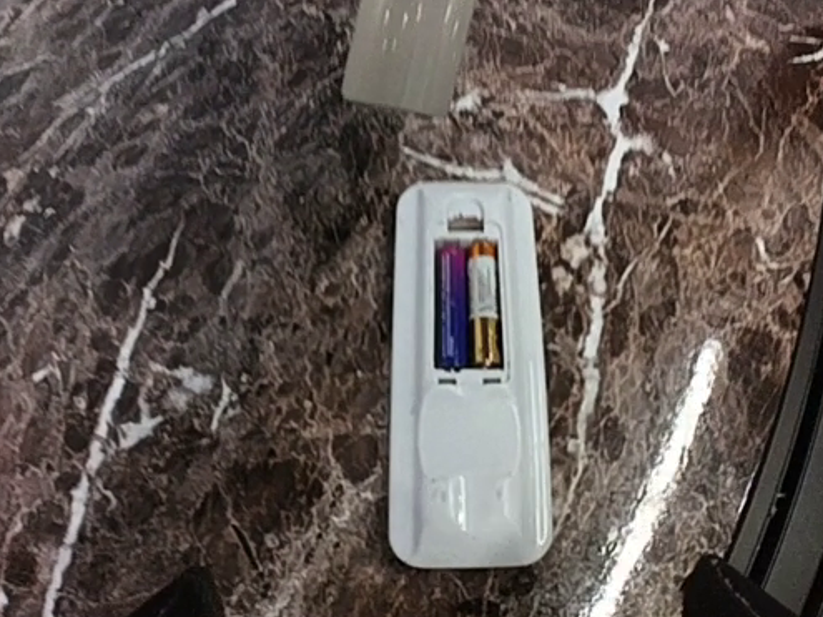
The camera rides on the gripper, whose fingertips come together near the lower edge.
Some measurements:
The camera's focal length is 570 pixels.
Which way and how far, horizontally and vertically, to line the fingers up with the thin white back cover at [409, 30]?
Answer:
Left 1 centimetre / up 9 centimetres.
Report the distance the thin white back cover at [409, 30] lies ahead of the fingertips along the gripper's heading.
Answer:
6 centimetres.
